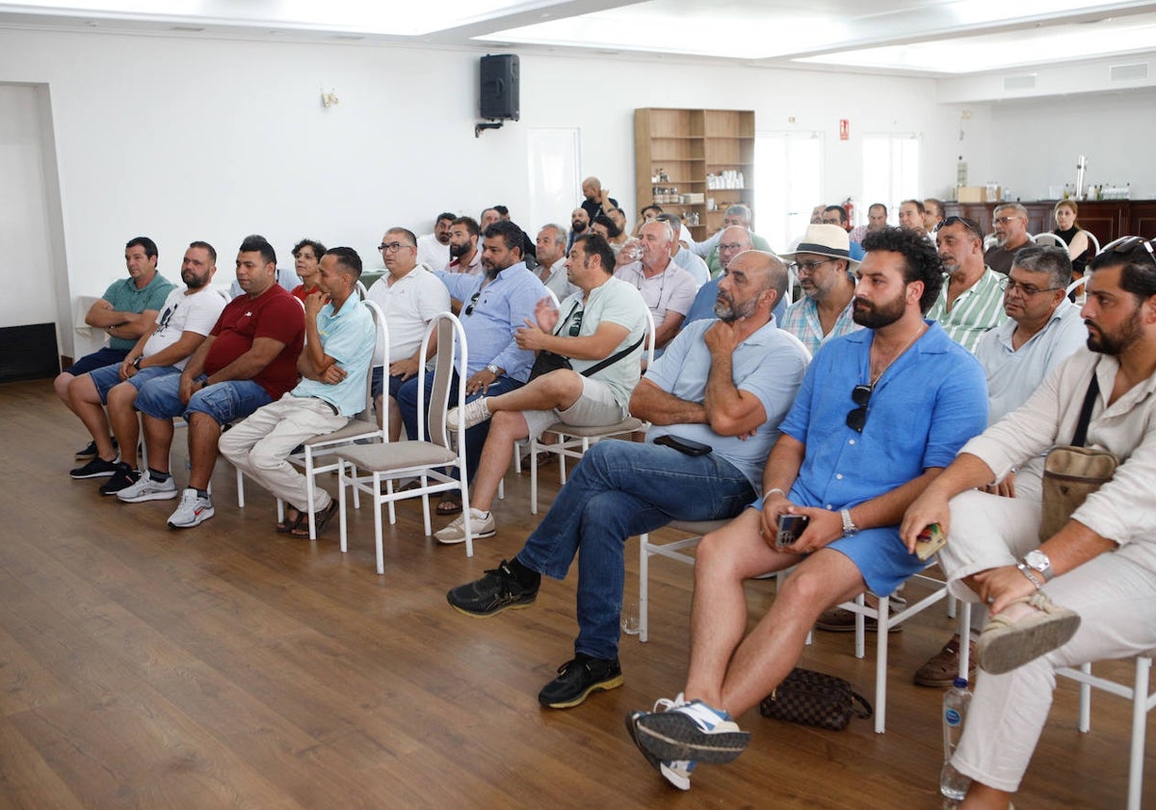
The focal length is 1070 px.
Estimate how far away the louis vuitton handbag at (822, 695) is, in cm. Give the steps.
Endpoints: (768, 695), (872, 715)
True span ≈ 26.5 cm
Span in pixels = √((872 − 768)² + (715 − 695)²) = 106 px
Depth = focal length × true span / span in pixels = 1070 × 26.5 / 106 = 267.5 cm
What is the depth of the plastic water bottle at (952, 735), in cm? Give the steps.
Endpoints: (957, 677), (954, 809)
True span ≈ 30.7 cm
Span in pixels = √((957 − 954)² + (809 − 677)²) = 132 px
Depth = focal length × true span / span in pixels = 1070 × 30.7 / 132 = 248.9 cm
